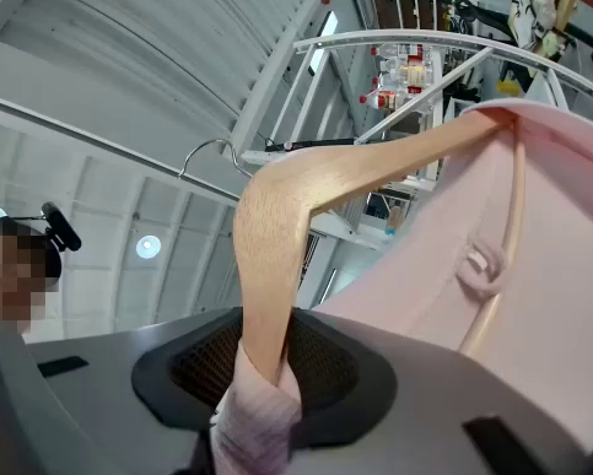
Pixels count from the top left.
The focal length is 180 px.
Estimate how far from the lens the surface at x=259, y=98 is. Round it. -> ~4 feet.
Would the surface at x=168, y=139 be more than 1.4 feet from the camera in this shot? -> Yes.
Is the gap between the camera and the surface at x=221, y=130 smaller than 7 feet? -> Yes.
